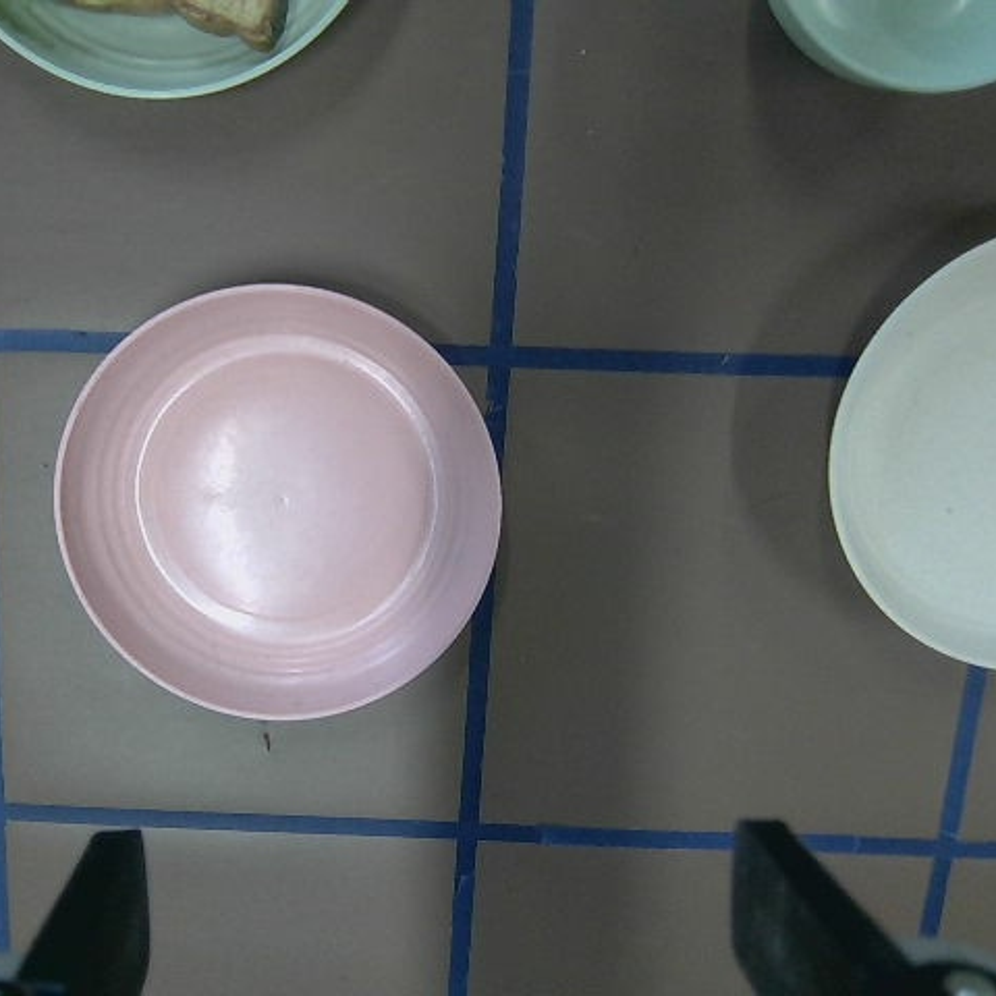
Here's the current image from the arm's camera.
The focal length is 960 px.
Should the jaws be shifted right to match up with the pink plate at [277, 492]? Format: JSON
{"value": false}
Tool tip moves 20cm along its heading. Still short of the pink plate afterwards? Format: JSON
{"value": true}
